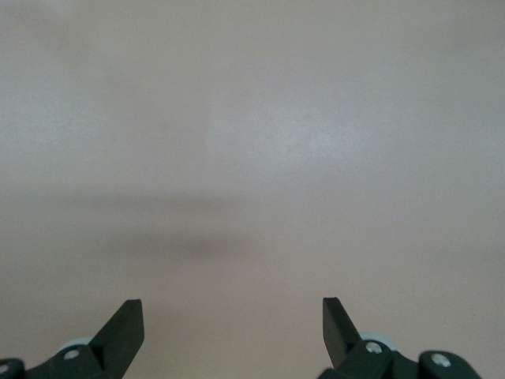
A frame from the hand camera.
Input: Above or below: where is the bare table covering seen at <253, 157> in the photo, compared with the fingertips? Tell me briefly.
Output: In the photo, the bare table covering seen at <253, 157> is above the fingertips.
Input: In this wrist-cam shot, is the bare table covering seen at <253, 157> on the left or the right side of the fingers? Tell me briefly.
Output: Right for the bare table covering seen at <253, 157>.
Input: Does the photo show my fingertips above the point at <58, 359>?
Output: Yes.
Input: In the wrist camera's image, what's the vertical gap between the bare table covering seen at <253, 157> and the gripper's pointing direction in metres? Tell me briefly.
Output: Shift 0.074 metres up to line up.
